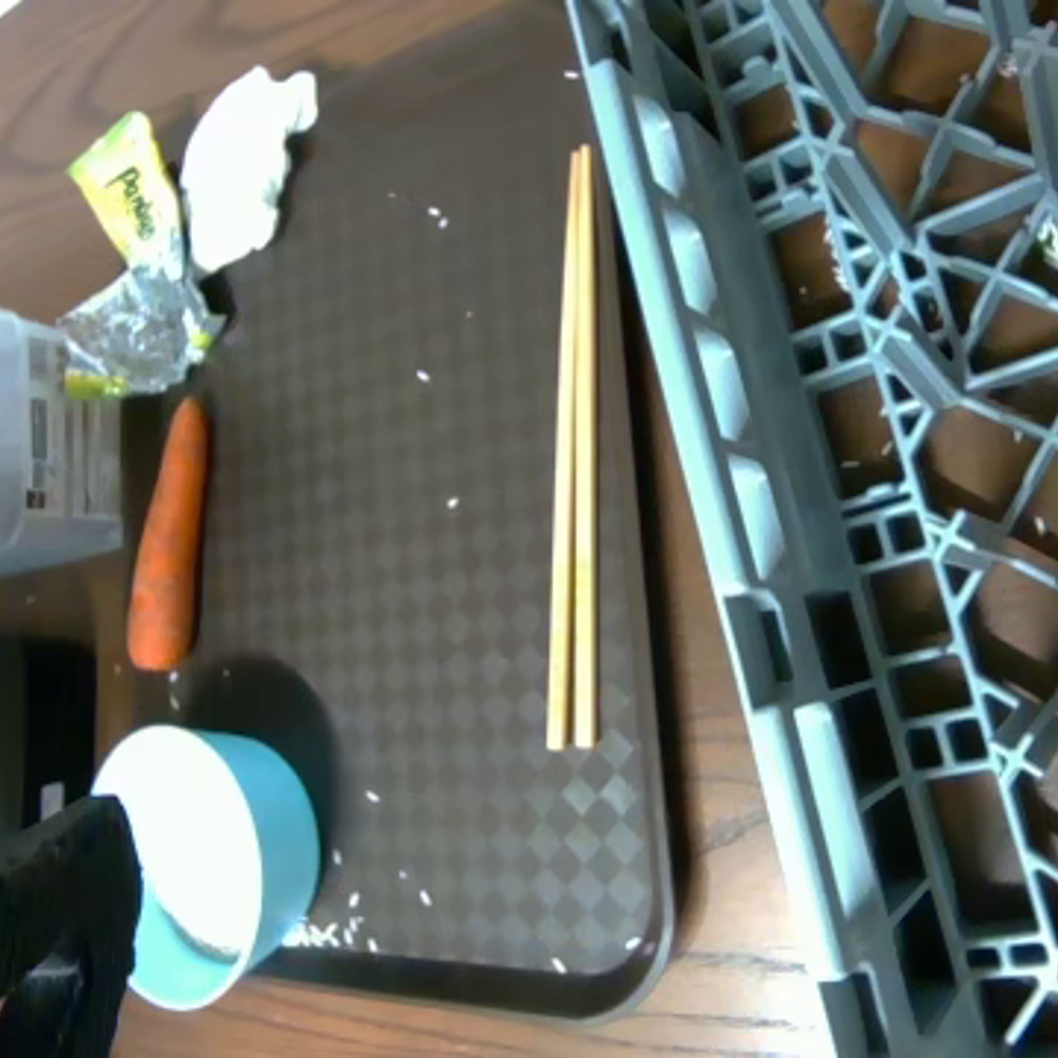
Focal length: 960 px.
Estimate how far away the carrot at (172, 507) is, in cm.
47.8
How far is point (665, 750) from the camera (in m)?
0.356
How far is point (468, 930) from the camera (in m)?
0.390
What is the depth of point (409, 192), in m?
0.434
